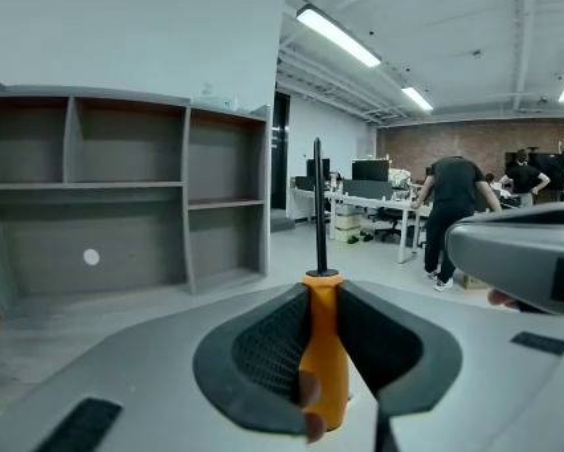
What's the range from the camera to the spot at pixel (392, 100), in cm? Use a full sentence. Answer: The distance from the camera to the spot at pixel (392, 100) is 329 cm.
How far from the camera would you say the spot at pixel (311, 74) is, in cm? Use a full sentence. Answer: Looking through the camera, the spot at pixel (311, 74) is about 288 cm away.
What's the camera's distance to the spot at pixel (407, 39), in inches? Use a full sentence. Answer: The distance between the lens and the spot at pixel (407, 39) is 58 in.
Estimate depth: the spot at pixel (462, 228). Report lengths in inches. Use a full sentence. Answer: Along the camera's viewing axis, the spot at pixel (462, 228) is 3 in out.
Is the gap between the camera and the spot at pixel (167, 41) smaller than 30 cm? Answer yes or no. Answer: no
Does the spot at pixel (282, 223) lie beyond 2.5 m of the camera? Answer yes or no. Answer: yes
